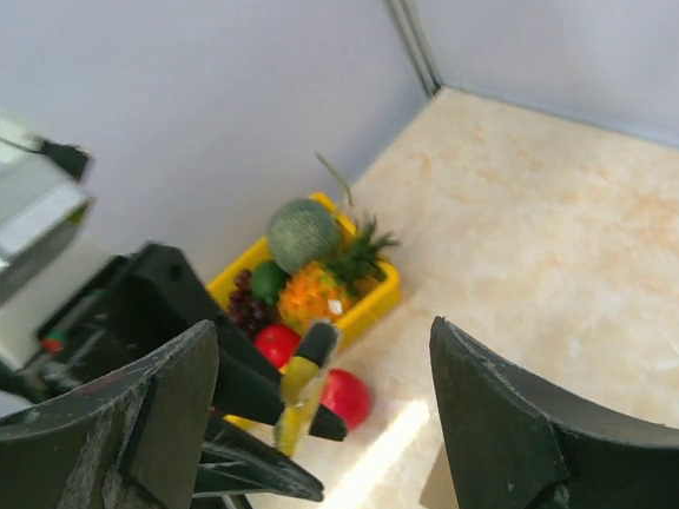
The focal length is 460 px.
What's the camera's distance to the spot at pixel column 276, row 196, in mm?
Looks like 815 mm.
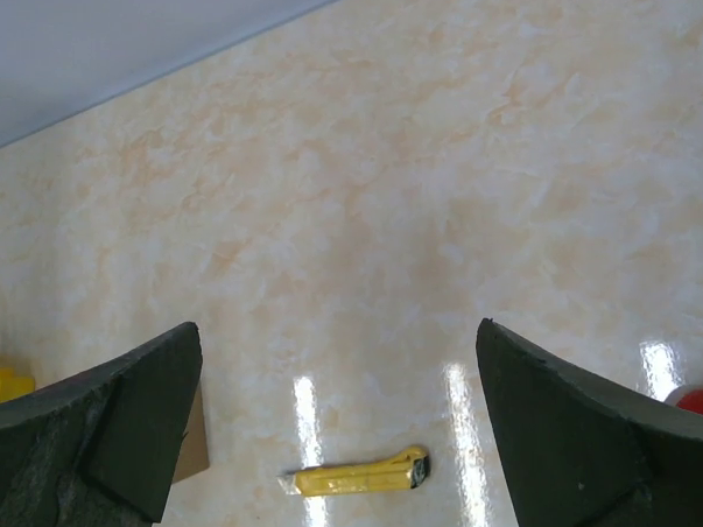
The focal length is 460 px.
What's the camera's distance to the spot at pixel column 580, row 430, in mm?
Looks like 83 mm.
